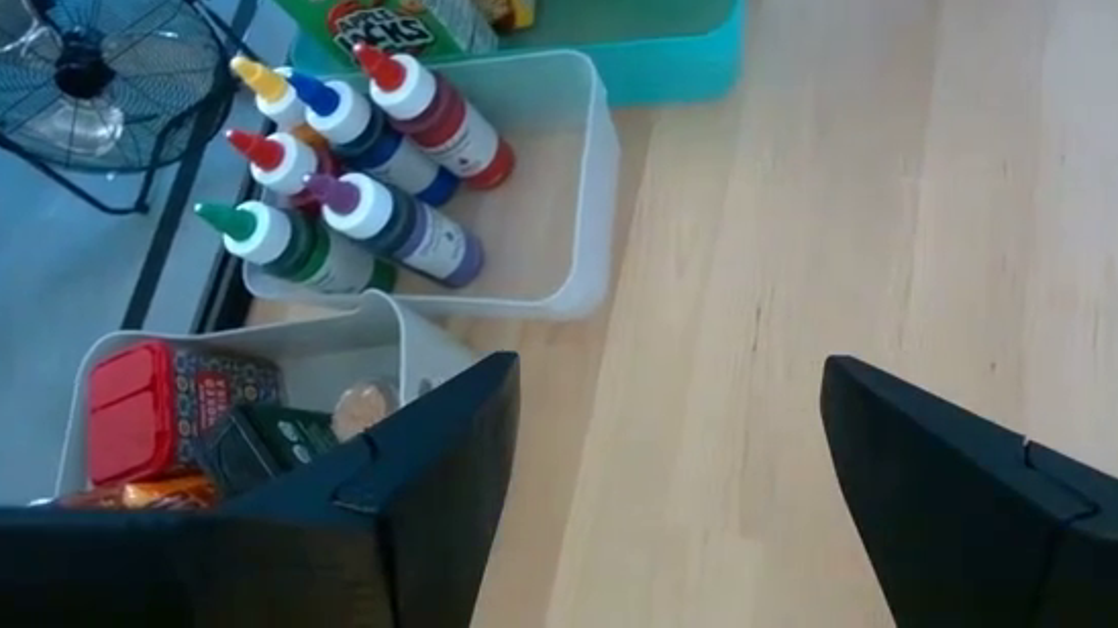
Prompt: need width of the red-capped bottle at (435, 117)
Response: A gripper closing on the red-capped bottle at (435, 117) needs an opening of about 1.3 inches.

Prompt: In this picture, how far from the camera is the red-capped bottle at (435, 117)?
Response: The estimated depth of the red-capped bottle at (435, 117) from the camera is 12.5 inches.

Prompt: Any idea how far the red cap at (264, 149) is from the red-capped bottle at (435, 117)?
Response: The real-world distance between the red cap at (264, 149) and the red-capped bottle at (435, 117) is approximately 3.2 inches.

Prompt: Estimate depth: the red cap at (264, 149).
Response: The z-distance from the camera to the red cap at (264, 149) is 12.1 inches.

